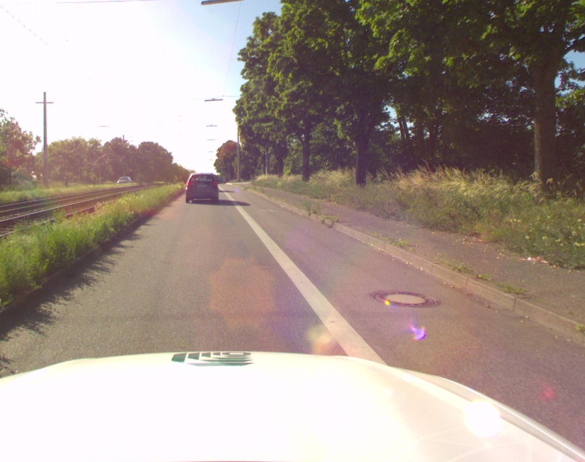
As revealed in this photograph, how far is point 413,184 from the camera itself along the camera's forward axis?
1383 centimetres

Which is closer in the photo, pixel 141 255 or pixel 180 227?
pixel 141 255

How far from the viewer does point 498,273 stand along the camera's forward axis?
7.12 metres

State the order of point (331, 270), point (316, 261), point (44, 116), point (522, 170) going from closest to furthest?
point (331, 270), point (316, 261), point (522, 170), point (44, 116)

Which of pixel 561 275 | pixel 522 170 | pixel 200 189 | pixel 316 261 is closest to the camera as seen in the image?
pixel 561 275

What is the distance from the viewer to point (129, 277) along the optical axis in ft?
22.1

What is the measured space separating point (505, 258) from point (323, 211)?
331 inches

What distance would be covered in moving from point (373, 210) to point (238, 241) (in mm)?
5841

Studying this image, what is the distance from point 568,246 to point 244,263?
4.67 metres

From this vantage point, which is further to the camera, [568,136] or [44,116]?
[44,116]

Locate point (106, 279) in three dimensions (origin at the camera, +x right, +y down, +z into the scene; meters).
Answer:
(-2.65, 0.69, 6.65)

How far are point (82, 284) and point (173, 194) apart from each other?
2319 centimetres

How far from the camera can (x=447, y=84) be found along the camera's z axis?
60.4 ft

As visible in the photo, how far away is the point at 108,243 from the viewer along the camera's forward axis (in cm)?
979

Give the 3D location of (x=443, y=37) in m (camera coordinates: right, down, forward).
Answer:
(2.83, -3.69, 9.65)

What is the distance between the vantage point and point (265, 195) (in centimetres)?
3012

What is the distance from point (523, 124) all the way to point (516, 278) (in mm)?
23826

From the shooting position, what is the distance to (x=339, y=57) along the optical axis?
64.8 feet

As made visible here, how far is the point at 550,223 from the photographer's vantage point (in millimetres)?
8629

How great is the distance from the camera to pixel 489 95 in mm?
22382

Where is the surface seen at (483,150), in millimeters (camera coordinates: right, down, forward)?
(8006, -3562, 22676)

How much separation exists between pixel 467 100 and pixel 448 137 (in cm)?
460

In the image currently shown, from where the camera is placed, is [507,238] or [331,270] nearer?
[331,270]
